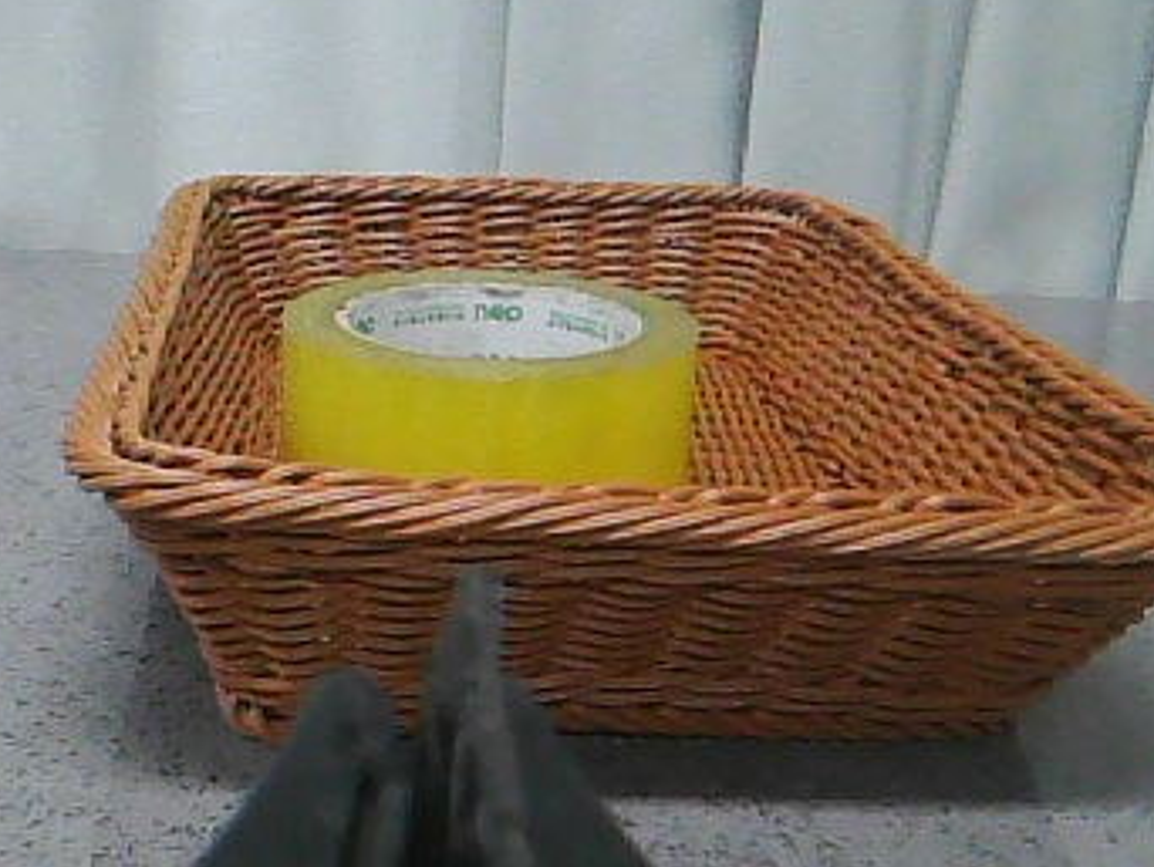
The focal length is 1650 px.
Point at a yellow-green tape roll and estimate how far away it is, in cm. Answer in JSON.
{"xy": [443, 372], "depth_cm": 38.8}
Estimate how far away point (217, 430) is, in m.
0.443
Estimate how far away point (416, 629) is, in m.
0.318
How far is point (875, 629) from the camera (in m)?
0.324
